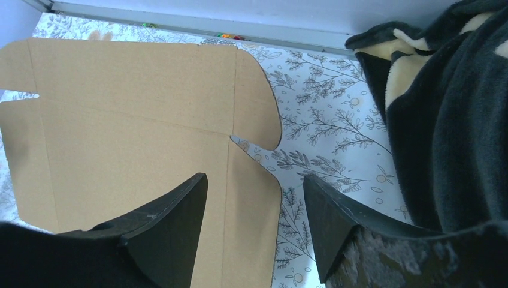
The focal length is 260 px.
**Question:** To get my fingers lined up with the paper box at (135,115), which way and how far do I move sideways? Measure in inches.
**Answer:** 4.0 in to the left.

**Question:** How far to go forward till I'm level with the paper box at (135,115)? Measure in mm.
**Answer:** Something like 78 mm.

